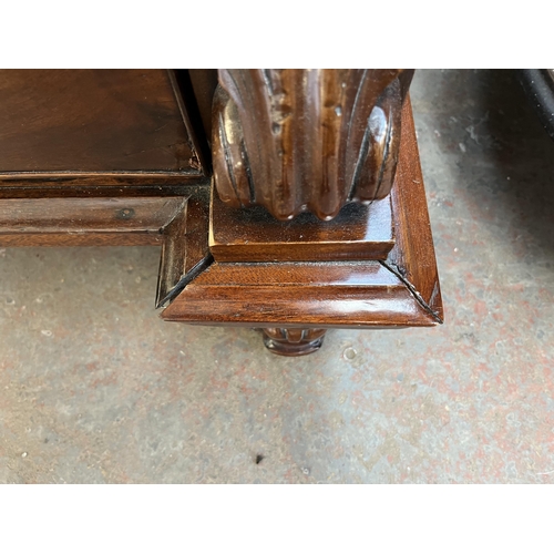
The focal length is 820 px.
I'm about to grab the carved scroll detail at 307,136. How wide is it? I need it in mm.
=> I'd estimate 84 millimeters.
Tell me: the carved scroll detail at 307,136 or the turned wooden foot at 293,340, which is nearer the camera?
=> The closer one is the carved scroll detail.
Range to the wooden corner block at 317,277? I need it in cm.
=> About 44.8 centimeters.
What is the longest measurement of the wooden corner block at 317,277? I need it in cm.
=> Somewhere around 15.4 centimeters.
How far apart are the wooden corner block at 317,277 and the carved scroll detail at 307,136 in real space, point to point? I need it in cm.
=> Straight line: 10.8 centimeters.
